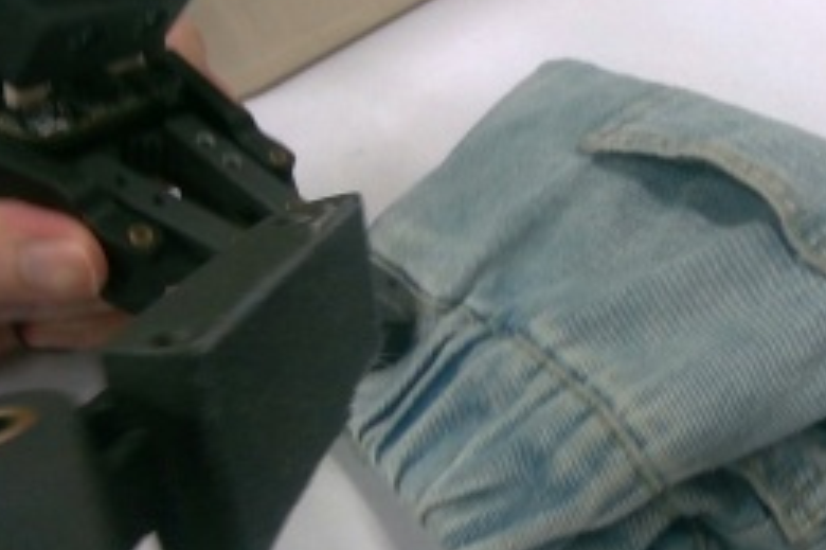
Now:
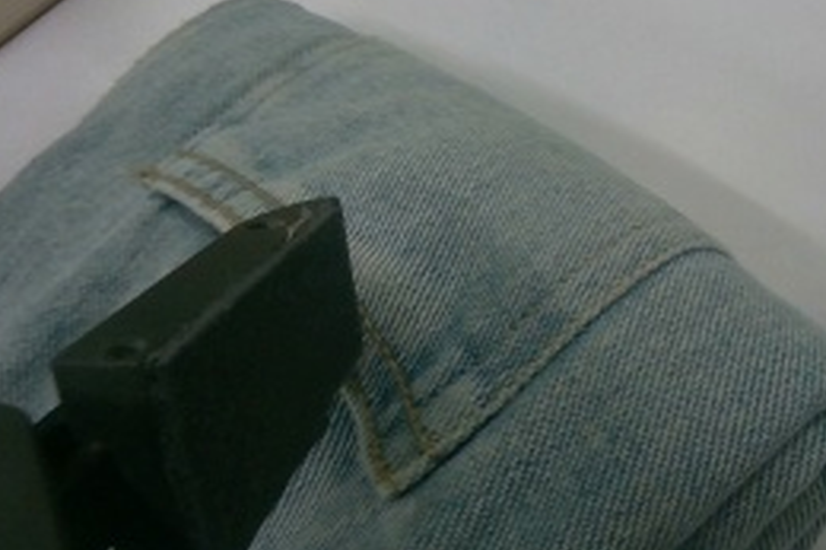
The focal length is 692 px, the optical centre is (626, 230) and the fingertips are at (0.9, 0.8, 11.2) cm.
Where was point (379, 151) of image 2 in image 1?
[761, 135]
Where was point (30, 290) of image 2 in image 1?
[499, 200]
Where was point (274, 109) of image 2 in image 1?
[660, 115]
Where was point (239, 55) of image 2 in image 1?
[613, 87]
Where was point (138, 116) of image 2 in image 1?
[558, 112]
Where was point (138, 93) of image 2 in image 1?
[549, 101]
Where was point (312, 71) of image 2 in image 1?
[671, 100]
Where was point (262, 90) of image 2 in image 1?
[638, 107]
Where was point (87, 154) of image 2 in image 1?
[526, 130]
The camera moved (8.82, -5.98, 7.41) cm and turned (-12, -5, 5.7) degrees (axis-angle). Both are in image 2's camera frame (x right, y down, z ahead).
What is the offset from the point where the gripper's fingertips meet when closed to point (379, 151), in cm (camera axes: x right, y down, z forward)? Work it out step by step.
Match in image 1: (761, 135)
Lens distortion: small
Without the rotation = (761, 135) rotated by (12, 5, -5.7) degrees = (816, -41)
Shift in x = 816 - 379 = 437 px
Pixels from centre = 816 - 626 = 190 px
Depth = (focal length * move right - pixels from centre * move ahead) / shift = (692 * 8.82 - 190 * 7.41) / 437 = (6103.44 - 1407.9) / 437 = 4695.54 / 437 = 10.7 cm
Right of the camera = (x - centre x) * depth / focal length = (379 - 626) * 10.7 / 692 = -3.8 cm
Down from the camera = (y - centre y) * depth / focal length = (151 - 230) * 10.7 / 692 = -1.2 cm
Offset = (right, down, depth) - fingertips = (-3.8, -1.2, 10.7) - (0.9, 0.8, 11.2) = (-4.7, -2.0, -0.5) cm
If I closed now, would that point be between the fingertips? no
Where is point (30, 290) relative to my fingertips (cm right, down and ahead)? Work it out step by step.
Match in image 1: (499, 200)
Lens distortion: small
Without the rotation = (499, 200) rotated by (12, 5, -5.7) degrees = (548, 63)
Shift in x = 548 - 30 = 518 px
Pixels from centre = 548 - 626 = -78 px
Depth = (focal length * move right - pixels from centre * move ahead) / shift = (692 * 8.82 - (-78) * 7.41) / 518 = (6103.44 - (-577.98)) / 518 = 6681.42 / 518 = 12.9 cm
Right of the camera ≈ -11.3 cm
Down from the camera ≈ 1.1 cm
Offset = (right, down, depth) - fingertips = (-11.3, 1.1, 12.9) - (0.9, 0.8, 11.2) = (-12.2, 0.3, 1.7) cm
If I closed now, would that point be between the fingertips? no
